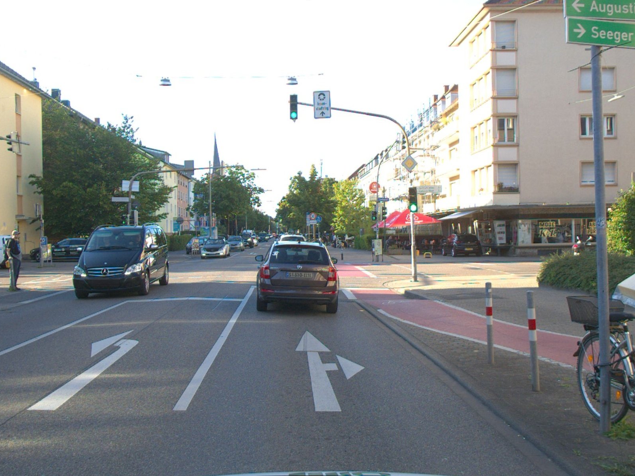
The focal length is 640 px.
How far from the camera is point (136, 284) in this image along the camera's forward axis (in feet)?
55.8

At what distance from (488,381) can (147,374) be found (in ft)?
12.2

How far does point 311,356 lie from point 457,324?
12.2 ft

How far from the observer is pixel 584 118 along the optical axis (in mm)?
40147

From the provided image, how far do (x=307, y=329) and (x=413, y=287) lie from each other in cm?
937

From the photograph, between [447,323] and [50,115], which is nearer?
[447,323]

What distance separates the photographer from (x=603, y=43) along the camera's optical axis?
16.4 feet

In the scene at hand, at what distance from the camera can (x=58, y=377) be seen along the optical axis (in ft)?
22.8

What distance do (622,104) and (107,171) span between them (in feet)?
114

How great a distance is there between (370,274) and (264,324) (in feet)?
45.0

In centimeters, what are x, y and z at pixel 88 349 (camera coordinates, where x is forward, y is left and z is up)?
(874, 315, -145)

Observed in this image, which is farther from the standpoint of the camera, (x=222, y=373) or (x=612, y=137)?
(x=612, y=137)

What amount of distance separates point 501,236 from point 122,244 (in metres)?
27.6

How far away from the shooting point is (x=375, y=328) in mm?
11256

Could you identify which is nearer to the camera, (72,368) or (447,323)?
(72,368)

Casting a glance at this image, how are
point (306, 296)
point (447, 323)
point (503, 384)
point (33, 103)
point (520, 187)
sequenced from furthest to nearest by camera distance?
point (33, 103), point (520, 187), point (306, 296), point (447, 323), point (503, 384)

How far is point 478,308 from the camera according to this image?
43.1 ft

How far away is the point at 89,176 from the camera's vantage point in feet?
151

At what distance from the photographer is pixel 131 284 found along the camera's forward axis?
55.7 feet

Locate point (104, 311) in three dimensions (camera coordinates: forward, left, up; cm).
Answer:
(1339, 448, -147)

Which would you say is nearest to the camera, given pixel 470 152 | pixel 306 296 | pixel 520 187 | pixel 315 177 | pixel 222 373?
pixel 222 373

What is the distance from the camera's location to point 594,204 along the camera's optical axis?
38812 millimetres

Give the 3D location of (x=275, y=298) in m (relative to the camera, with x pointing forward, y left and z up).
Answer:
(12.41, 0.82, -1.12)
